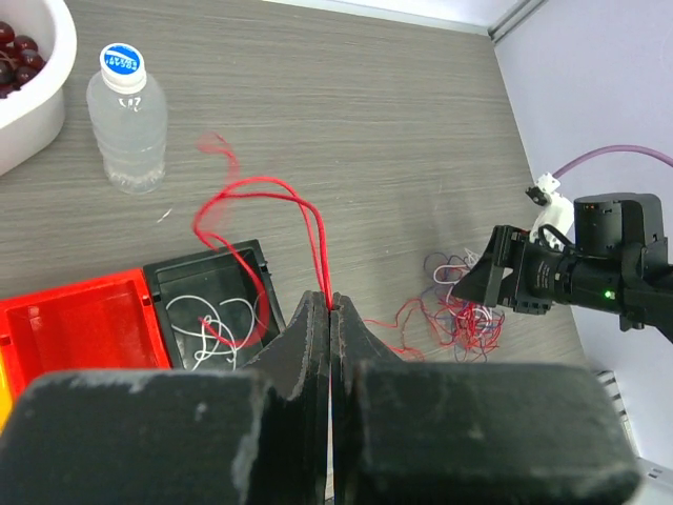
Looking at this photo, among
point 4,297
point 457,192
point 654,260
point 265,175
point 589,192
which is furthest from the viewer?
point 589,192

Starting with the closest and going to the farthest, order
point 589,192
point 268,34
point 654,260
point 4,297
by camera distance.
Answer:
point 654,260, point 4,297, point 268,34, point 589,192

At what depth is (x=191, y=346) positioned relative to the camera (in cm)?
46.6

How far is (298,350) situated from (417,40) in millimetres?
790

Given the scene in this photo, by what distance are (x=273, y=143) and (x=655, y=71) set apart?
60.7 cm

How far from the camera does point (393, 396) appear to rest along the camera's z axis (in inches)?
1.35

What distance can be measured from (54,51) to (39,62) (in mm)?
87

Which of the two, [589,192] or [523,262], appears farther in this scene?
[589,192]

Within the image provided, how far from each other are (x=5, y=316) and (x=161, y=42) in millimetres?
387

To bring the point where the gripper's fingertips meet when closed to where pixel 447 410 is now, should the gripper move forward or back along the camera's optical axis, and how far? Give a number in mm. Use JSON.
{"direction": "back", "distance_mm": 117}

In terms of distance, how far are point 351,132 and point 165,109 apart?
1.067ft

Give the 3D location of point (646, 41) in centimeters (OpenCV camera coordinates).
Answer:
(48.9, -33.8, 64.8)

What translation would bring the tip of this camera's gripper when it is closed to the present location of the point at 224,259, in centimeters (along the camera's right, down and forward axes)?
(-12.3, -1.3, 31.2)

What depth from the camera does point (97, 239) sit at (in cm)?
45.4

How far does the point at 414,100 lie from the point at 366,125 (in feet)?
0.400

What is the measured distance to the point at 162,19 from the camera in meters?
0.546

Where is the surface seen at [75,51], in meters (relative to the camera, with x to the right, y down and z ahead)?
(-0.222, -0.173, 0.346)

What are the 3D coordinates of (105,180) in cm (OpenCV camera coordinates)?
(-26.7, -8.6, 47.2)

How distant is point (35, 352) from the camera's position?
393 mm

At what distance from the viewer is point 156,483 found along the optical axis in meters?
0.029

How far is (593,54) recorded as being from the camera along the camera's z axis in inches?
28.28

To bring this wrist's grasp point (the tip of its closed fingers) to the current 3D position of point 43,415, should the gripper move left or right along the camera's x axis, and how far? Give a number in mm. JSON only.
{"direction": "left", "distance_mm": 20}

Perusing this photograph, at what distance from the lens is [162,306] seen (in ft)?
1.297

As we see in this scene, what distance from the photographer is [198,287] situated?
1.588 feet

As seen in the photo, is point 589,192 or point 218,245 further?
point 589,192

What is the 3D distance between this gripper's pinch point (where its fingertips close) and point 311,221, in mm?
429

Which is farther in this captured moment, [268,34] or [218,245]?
[268,34]
